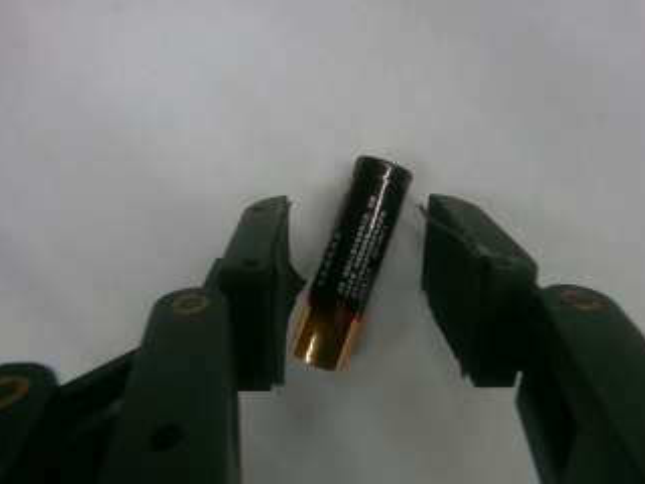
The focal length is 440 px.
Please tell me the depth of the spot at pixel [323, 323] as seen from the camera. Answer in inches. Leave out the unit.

4

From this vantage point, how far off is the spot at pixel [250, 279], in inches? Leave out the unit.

3

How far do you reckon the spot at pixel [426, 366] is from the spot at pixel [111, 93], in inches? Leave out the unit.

4

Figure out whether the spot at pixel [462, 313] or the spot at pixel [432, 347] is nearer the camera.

spot at pixel [462, 313]

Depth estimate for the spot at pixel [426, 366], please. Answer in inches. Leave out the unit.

4

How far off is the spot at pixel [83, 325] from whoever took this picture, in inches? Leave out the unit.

5

